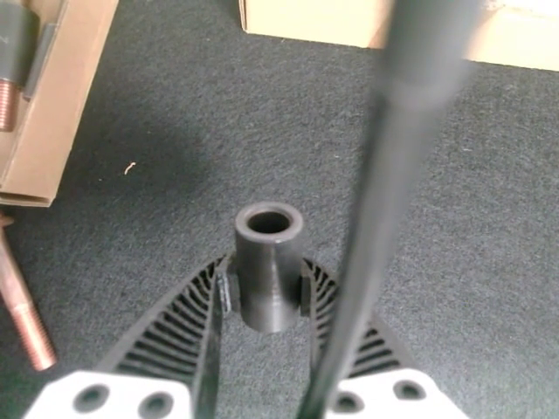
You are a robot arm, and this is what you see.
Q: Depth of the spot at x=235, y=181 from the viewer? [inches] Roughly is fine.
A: Approximately 8 inches.
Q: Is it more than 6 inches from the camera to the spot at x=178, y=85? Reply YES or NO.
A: YES.
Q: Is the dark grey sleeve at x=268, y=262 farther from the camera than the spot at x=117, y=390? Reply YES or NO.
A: YES.
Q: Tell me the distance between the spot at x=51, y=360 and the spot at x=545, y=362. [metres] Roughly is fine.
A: Approximately 0.24 metres.
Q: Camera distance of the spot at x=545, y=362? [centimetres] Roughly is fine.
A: Approximately 20 centimetres.
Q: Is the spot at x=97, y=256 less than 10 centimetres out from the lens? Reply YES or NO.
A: NO.
